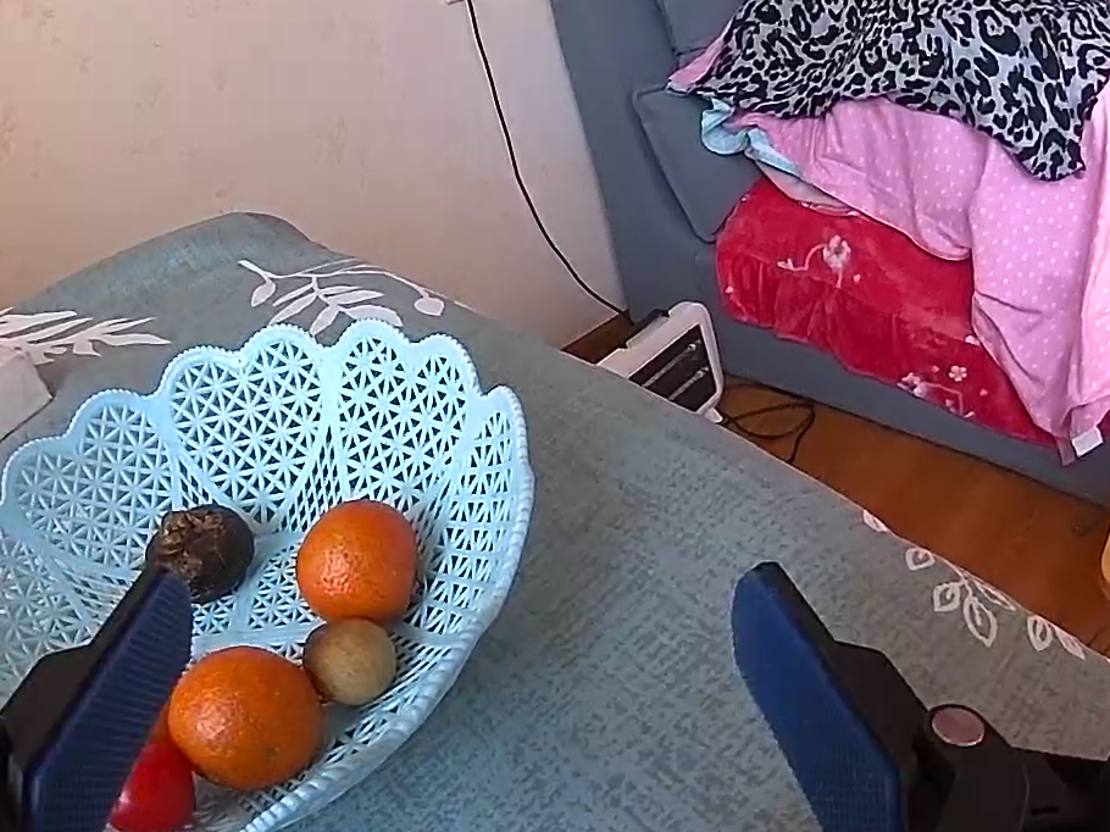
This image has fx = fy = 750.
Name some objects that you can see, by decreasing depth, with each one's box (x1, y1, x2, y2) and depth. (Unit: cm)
- white electric heater: [599, 301, 725, 422]; 137.2 cm
- dark brown fruit: [145, 505, 254, 603]; 23.8 cm
- orange fruit: [295, 500, 418, 622]; 20.2 cm
- brown round fruit: [303, 619, 396, 706]; 18.4 cm
- orange fruit: [167, 647, 322, 791]; 16.2 cm

